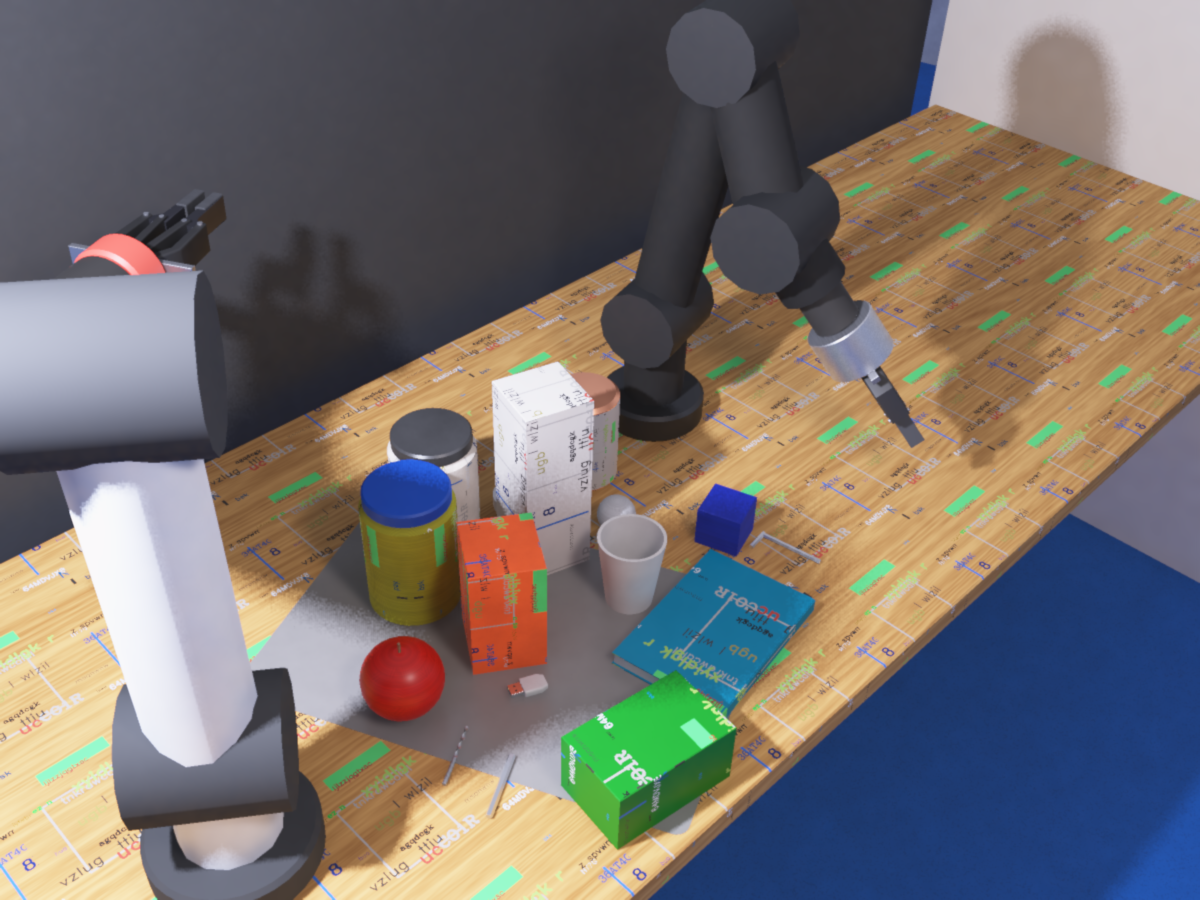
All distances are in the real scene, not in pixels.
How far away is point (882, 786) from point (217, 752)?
4.037 feet

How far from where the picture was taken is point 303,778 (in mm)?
1013

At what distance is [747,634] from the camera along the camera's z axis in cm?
117.3

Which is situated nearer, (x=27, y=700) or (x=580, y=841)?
(x=580, y=841)

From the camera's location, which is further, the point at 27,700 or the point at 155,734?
the point at 27,700

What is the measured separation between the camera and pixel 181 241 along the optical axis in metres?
1.056

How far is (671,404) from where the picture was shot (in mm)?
1416

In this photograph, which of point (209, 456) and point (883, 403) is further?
point (883, 403)

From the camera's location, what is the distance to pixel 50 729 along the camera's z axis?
1087 mm

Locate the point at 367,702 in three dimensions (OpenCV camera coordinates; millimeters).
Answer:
(-199, 216, 1079)

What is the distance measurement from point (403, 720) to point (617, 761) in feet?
0.667

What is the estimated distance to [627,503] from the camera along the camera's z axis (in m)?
1.280

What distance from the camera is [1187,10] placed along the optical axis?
1806 mm

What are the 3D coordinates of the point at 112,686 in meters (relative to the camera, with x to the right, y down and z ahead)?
(-0.435, 0.211, 1.125)

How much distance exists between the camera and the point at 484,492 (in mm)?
1344

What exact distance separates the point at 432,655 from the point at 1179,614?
1.548 metres

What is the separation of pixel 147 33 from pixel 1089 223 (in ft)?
4.351

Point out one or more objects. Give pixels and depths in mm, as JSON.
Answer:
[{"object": "cube", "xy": [725, 519], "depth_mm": 1253}, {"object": "cup", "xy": [628, 575], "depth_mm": 1167}]
